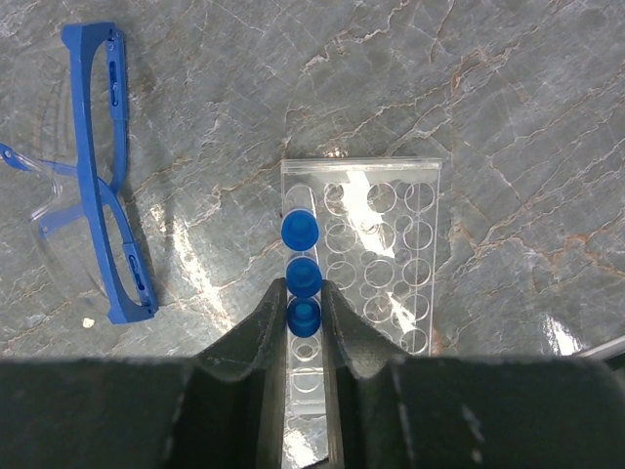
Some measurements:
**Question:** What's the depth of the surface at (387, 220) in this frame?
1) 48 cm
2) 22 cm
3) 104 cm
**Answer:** 2)

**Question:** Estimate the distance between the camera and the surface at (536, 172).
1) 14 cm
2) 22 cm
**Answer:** 2)

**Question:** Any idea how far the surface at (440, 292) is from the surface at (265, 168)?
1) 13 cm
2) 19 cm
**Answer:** 1)

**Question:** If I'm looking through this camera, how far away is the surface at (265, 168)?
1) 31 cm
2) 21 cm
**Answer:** 2)

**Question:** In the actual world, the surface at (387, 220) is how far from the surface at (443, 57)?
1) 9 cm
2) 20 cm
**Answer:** 1)

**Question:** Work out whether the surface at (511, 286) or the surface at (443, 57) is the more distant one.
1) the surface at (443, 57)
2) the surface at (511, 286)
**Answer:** 2)

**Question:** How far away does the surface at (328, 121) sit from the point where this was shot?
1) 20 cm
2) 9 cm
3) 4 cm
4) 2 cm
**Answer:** 1)

